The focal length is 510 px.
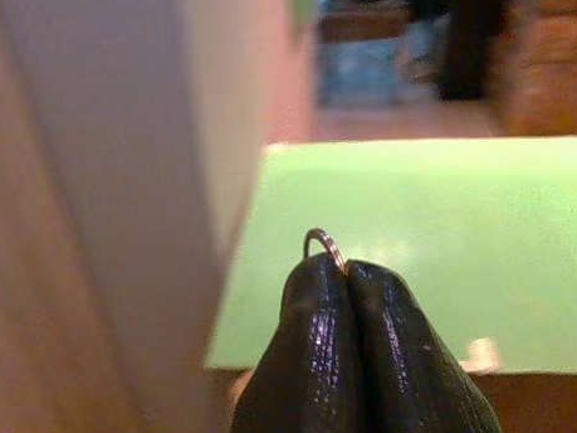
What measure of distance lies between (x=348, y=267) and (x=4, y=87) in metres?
0.434

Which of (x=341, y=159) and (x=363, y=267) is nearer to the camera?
(x=363, y=267)

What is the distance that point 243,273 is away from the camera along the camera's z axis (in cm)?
53.6

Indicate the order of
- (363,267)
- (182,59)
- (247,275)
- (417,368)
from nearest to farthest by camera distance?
(417,368)
(363,267)
(182,59)
(247,275)

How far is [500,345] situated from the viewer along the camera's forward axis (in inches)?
16.77

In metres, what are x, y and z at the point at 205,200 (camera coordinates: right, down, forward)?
(-0.080, -0.015, 0.500)

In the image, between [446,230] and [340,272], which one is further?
[446,230]

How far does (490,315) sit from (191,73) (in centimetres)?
33.7

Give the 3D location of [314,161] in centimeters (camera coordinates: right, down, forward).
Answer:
(3.9, -8.0, 76.7)

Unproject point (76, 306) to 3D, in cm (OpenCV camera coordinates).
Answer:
(-22.3, 9.5, 53.7)

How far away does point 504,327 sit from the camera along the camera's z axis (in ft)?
1.454

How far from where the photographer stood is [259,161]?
0.722 m

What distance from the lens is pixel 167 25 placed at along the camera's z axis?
16.28 inches

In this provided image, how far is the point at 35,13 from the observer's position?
42.5cm

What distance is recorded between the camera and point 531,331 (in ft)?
1.435

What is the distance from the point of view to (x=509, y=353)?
419 mm

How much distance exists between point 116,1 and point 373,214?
356mm

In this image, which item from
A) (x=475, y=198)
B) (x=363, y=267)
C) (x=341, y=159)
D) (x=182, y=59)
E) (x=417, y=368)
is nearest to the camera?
(x=417, y=368)

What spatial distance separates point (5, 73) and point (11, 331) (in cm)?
21.7

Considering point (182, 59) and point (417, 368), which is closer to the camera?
point (417, 368)

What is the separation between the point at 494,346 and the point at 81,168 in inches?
16.29

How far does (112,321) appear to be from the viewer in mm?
611

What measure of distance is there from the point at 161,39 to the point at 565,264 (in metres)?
0.439
